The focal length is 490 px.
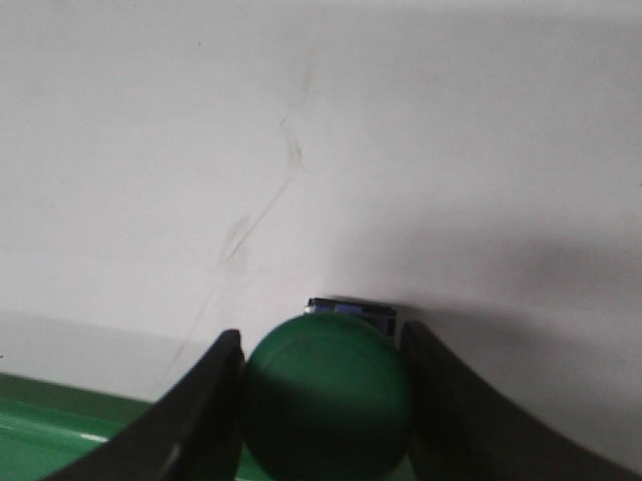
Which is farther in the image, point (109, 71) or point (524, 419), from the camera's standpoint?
point (109, 71)

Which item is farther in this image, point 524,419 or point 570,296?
point 570,296

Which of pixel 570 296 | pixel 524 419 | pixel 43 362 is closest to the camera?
pixel 524 419

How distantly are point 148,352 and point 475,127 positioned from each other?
5.94 inches

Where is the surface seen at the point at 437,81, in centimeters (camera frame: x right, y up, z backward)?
(4.6, 5.6, -18.9)

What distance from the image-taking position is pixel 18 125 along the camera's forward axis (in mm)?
214

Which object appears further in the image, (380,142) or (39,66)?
(39,66)

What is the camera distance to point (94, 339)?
0.20 metres

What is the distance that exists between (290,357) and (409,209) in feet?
0.33

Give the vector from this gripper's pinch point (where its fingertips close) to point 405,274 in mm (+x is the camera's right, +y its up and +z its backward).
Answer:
(30, 15, -66)

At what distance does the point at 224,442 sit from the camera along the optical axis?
0.09 metres

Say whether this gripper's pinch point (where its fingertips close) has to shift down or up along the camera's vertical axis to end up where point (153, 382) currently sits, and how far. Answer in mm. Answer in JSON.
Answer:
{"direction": "down", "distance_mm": 27}

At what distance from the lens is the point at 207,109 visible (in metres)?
0.20

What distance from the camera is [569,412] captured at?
0.560 feet

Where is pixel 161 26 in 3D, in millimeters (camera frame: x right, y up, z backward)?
(-66, 85, -209)

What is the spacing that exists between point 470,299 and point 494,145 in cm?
5.7

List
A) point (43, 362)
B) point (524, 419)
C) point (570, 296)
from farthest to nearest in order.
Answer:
point (43, 362) > point (570, 296) > point (524, 419)

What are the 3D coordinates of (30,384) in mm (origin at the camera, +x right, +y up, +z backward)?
(-111, -60, -193)

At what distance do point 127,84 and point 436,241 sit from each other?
0.14 metres

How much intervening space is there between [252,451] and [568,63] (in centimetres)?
17.1

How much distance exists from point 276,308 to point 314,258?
0.079 ft

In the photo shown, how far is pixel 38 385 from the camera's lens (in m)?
0.19

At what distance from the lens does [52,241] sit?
20.5 centimetres

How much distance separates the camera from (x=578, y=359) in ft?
0.56

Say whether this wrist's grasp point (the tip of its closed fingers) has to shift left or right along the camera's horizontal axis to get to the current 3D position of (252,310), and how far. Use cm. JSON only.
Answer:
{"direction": "left", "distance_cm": 2.8}

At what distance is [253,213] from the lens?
0.637ft

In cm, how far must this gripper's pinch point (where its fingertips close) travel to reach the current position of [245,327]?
7.9
